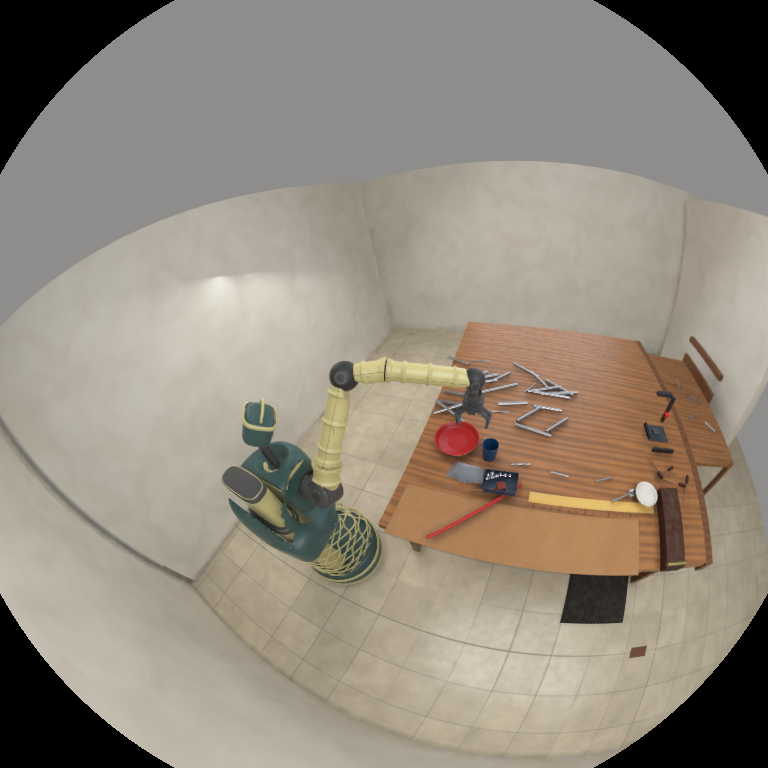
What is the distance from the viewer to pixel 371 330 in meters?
3.884

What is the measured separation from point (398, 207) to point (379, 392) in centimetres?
259.6

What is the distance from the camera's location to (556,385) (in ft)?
5.291

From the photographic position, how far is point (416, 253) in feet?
11.472

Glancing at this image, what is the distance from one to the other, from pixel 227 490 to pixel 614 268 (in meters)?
5.058

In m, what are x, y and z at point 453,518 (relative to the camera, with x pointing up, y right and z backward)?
(-0.642, 0.332, -1.117)

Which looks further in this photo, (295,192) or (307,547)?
(295,192)

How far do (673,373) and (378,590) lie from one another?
10.112ft

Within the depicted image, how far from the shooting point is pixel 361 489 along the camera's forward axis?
7.086 feet

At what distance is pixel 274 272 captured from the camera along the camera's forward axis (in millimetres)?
2175

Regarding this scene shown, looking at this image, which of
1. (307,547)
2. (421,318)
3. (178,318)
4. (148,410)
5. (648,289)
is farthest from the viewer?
(421,318)

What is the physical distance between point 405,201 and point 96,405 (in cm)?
398.5

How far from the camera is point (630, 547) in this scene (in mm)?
670

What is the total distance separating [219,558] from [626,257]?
5.648m

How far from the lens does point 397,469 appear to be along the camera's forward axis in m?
2.258

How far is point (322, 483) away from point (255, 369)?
1.565 metres

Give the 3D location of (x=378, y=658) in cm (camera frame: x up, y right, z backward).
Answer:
(-174.0, -3.5, -101.9)

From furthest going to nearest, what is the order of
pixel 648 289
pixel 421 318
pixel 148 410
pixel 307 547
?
pixel 421 318 → pixel 648 289 → pixel 148 410 → pixel 307 547

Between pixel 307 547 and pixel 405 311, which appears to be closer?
pixel 307 547

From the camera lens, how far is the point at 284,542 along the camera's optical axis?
3.173 feet

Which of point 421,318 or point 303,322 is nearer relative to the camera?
point 303,322

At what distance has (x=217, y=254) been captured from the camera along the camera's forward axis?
5.306 feet

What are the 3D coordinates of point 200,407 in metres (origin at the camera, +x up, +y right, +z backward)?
(-0.183, -1.427, -1.703)
